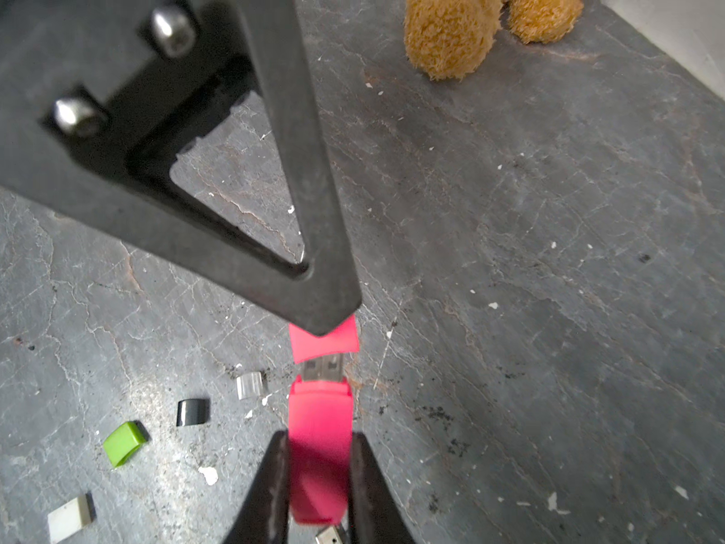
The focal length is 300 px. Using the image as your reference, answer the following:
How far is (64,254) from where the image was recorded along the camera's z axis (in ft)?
0.688

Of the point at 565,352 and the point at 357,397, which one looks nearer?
the point at 357,397

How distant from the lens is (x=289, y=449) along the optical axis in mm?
85

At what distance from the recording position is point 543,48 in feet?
1.079

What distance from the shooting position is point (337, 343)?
0.080 metres

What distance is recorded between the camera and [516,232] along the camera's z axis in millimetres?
256

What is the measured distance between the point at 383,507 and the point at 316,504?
2.6cm

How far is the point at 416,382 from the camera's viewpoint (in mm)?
210

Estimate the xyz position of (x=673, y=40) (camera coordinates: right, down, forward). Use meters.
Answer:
(0.297, -0.209, 0.341)

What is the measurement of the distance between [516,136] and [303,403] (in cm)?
29.2

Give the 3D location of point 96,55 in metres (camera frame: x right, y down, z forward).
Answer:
(-0.041, -0.031, 0.041)

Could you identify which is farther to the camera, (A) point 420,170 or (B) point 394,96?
(B) point 394,96

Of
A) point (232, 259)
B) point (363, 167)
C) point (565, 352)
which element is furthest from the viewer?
point (363, 167)

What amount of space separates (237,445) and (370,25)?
1.233 ft

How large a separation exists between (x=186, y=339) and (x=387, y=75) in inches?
11.09

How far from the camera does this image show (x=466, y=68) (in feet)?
0.862

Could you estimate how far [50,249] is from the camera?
0.688 ft
